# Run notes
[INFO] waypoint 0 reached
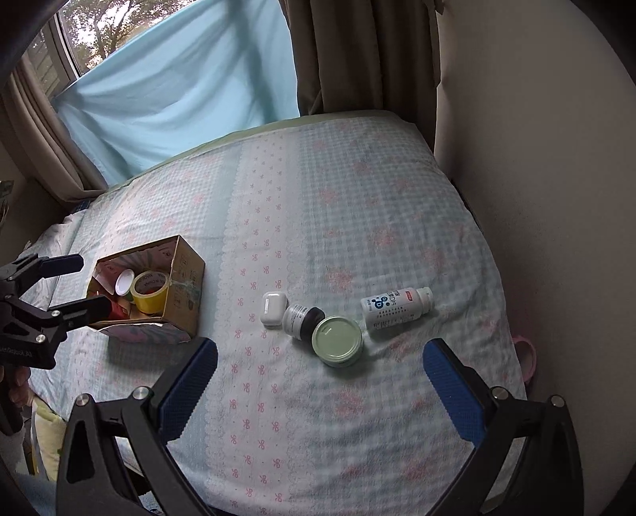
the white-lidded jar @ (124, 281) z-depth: 436 mm
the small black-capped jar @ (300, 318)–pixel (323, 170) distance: 376 mm
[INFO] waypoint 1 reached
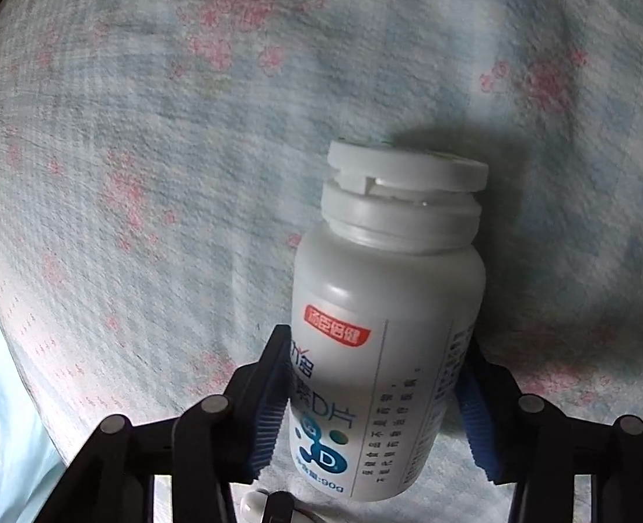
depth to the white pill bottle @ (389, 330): 73 mm
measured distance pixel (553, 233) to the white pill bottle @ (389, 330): 52 mm
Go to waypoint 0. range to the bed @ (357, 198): 489 mm
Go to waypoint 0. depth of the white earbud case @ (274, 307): 393 mm
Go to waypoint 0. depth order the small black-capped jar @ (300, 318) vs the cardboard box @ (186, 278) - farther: the cardboard box
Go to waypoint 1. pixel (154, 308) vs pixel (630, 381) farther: pixel (154, 308)
